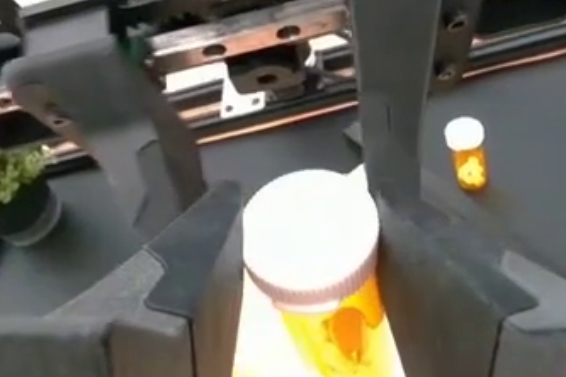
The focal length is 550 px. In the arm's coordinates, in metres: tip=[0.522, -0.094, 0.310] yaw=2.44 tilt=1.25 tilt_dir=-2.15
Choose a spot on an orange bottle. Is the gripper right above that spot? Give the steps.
Orange bottle: pixel (318, 274)
Going straight down, the gripper lands at: (311, 213)
Offset right in the image ≈ 0.002 m
Offset up in the image ≈ -0.019 m
Image right, in the arm's axes = (cos(yaw), sin(yaw)) = (cos(2.44), sin(2.44)) = (-0.764, 0.645)
Image up, in the arm's axes = (-sin(yaw), cos(yaw)) = (-0.645, -0.764)
Move = offset right · image right + offset up · image up = 0.002 · (-0.764, 0.645) + (-0.019) · (-0.645, -0.764) = (0.011, 0.016) m
New position = tip + move = (0.522, -0.094) + (0.011, 0.016) = (0.533, -0.078) m
Distance to move = √(0.011² + 0.016²) = 0.019 m
Lined up (within 0.02 m)? 0.019 < 0.02, so yes
